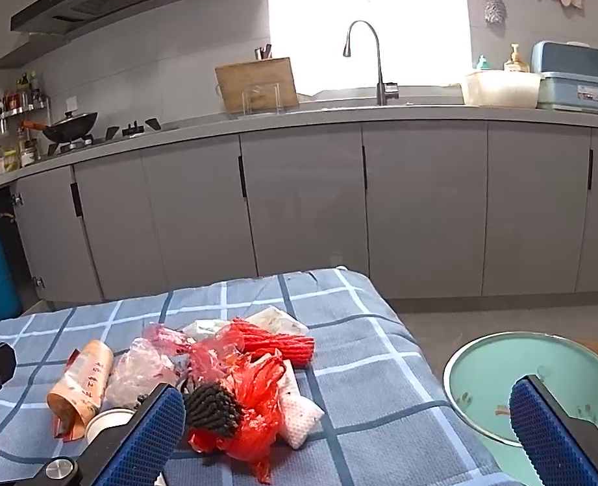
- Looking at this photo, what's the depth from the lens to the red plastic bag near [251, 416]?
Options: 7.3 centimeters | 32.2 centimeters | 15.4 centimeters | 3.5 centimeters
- 32.2 centimeters
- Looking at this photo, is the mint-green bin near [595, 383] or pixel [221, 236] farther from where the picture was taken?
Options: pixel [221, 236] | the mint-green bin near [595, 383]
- pixel [221, 236]
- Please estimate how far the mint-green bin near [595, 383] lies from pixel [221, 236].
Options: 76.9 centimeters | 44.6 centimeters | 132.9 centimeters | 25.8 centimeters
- 132.9 centimeters
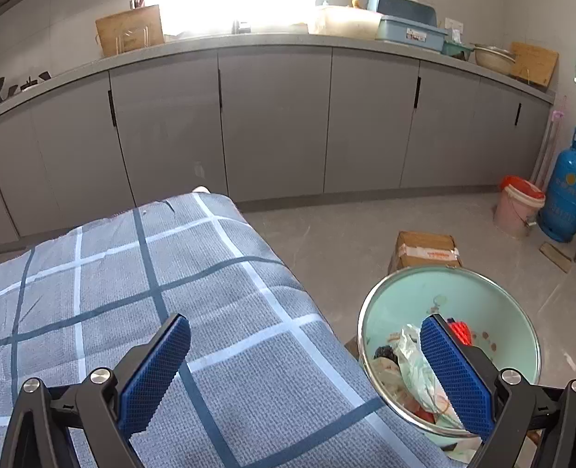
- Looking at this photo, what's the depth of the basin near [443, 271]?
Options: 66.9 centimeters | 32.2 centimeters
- 32.2 centimeters
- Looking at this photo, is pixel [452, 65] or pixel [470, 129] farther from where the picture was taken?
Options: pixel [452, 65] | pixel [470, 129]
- pixel [470, 129]
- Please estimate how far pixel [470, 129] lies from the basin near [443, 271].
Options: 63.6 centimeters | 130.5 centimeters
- 130.5 centimeters
